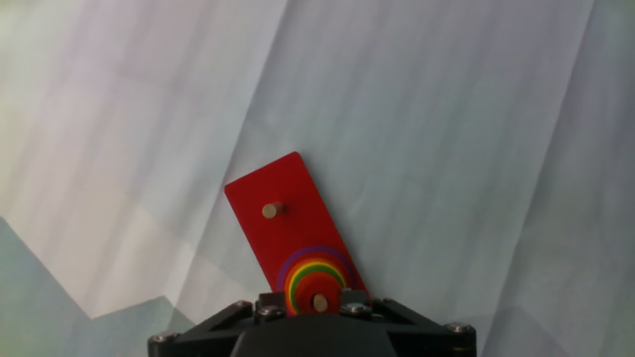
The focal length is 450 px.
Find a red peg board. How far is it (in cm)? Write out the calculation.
Location: (301, 228)
Edges: (256, 257), (331, 219)
Apparent size = √((331 - 256)² + (257 - 219)²) = 84 px
Physical size ≈ 5.8 cm
Distance from the camera = focal length · physical size / apparent size = 450 · 5.8 / 84 = 31.1 cm
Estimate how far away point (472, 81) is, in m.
0.335
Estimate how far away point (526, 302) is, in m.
0.326
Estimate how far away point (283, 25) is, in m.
0.332
